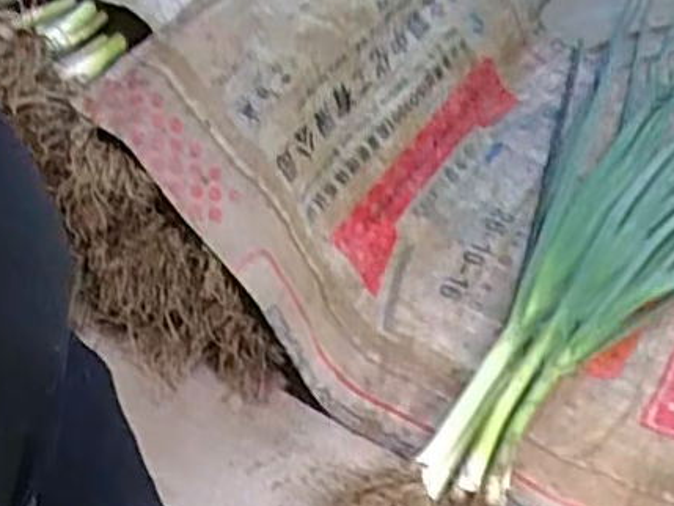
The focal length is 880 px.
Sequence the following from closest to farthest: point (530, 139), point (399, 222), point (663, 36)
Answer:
point (399, 222), point (530, 139), point (663, 36)

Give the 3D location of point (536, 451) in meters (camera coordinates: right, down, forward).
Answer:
(0.170, 0.170, 0.755)

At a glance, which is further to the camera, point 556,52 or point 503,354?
point 556,52

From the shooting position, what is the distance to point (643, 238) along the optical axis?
34.54 inches

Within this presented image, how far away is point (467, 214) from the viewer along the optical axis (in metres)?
0.928

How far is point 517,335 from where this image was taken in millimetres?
798

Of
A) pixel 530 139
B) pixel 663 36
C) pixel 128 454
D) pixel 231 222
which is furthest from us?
pixel 663 36

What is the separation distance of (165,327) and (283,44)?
0.274 metres

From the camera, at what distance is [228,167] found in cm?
72.3

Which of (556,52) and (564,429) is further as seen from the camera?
(556,52)

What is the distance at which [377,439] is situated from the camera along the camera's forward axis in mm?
764

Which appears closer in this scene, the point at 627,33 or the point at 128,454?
the point at 128,454

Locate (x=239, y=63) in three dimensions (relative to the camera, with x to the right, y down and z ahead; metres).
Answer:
(-0.084, -0.162, 0.757)

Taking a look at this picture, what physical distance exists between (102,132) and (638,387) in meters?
0.510

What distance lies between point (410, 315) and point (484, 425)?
0.499 ft

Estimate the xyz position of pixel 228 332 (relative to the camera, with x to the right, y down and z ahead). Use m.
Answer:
(-0.091, 0.067, 0.742)

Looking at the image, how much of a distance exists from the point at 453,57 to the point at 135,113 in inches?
16.64

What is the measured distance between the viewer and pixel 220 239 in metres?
0.705

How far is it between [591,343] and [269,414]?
0.970 feet

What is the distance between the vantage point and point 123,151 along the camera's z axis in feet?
2.198

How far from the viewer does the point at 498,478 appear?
2.303ft

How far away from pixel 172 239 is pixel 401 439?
0.853ft

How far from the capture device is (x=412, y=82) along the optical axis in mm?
931
